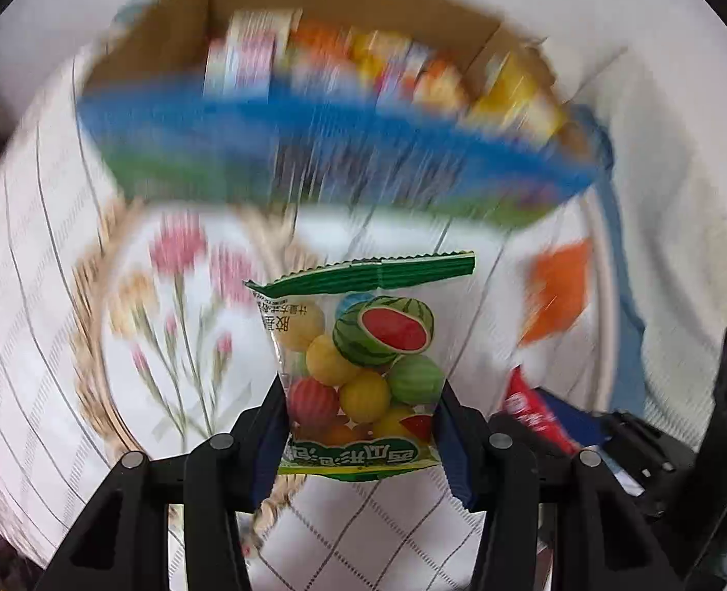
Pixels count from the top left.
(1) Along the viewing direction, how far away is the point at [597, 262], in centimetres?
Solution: 29.8 centimetres
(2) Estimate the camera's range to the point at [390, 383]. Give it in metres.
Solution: 0.093 metres
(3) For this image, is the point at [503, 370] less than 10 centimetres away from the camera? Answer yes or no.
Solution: No
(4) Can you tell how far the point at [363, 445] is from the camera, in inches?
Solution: 3.8 inches
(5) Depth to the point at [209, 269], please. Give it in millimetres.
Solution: 216 millimetres
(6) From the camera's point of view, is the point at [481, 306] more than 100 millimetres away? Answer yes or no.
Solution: Yes
